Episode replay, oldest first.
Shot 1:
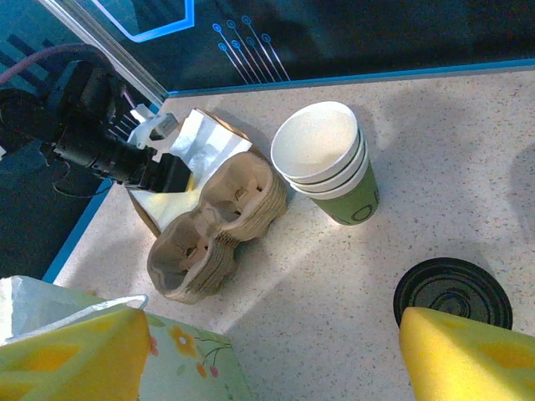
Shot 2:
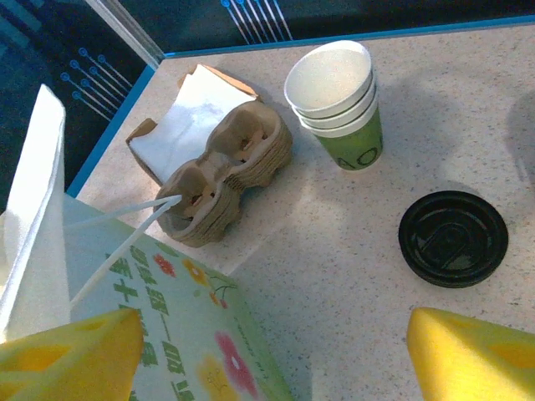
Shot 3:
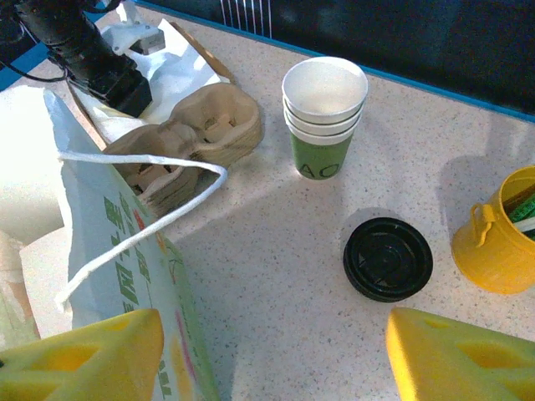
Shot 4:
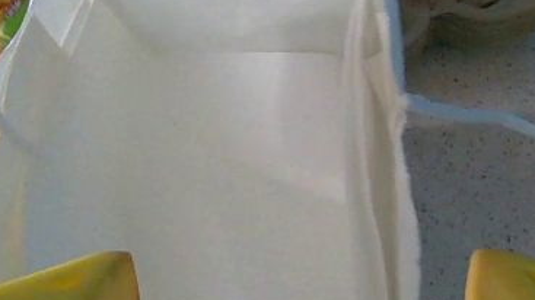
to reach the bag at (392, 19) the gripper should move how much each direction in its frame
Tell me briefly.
Should be 2.8 centimetres right, 0.9 centimetres up and 9.3 centimetres forward.

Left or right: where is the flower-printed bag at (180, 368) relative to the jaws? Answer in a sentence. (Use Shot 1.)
The answer is left.

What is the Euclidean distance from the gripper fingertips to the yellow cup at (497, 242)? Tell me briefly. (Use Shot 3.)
My estimate: 29.6 centimetres.

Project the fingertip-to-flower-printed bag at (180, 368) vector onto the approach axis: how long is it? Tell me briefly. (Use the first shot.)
13.2 centimetres ahead.

